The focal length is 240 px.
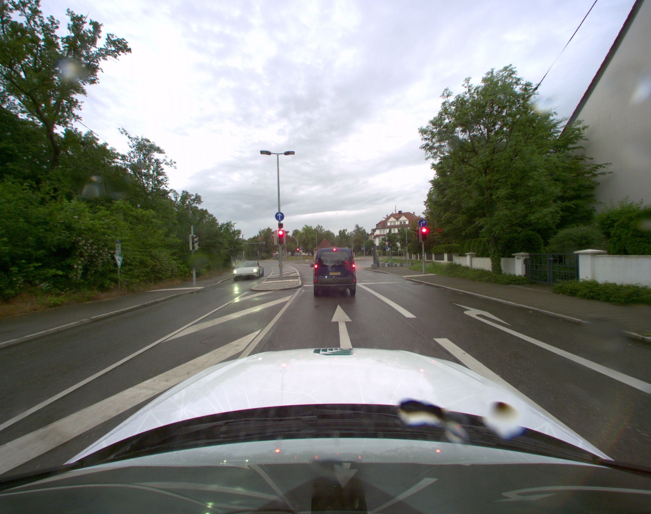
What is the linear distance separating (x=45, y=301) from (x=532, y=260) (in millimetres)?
19757

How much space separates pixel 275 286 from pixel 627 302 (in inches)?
460

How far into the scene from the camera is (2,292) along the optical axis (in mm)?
8896

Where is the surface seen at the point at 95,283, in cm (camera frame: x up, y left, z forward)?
(-136, 1136, 1181)

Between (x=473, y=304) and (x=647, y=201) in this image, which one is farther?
(x=647, y=201)

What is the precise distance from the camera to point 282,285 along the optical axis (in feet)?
40.1

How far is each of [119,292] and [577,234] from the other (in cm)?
2182

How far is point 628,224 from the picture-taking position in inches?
276

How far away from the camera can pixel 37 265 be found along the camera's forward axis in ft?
30.4

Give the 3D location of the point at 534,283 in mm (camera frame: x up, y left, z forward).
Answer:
(-1133, -8294, 9893)

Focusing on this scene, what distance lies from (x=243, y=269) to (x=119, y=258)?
7.53 metres

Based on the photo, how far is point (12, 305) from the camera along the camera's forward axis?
841 centimetres

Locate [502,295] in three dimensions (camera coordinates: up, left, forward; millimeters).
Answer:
(-1287, -5648, 7972)

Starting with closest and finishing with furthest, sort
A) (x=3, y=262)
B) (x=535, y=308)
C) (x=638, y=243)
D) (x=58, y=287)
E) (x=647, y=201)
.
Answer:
(x=535, y=308)
(x=638, y=243)
(x=3, y=262)
(x=58, y=287)
(x=647, y=201)

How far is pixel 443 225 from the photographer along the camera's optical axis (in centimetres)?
1679

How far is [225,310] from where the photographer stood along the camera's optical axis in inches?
291

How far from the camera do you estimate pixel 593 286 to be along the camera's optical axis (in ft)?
23.1

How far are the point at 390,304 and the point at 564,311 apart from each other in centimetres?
411

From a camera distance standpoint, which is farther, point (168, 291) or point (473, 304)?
point (168, 291)

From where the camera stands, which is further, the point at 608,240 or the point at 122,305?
the point at 122,305

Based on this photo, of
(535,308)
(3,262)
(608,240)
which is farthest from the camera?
(3,262)

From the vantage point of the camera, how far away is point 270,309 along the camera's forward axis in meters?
7.20

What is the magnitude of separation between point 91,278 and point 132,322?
721 centimetres
